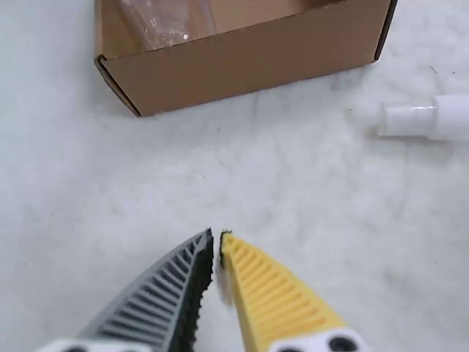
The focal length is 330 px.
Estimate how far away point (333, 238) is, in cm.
16.8
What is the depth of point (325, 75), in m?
0.209
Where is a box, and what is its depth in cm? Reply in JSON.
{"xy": [241, 55], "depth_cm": 18.2}
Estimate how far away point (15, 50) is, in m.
0.266
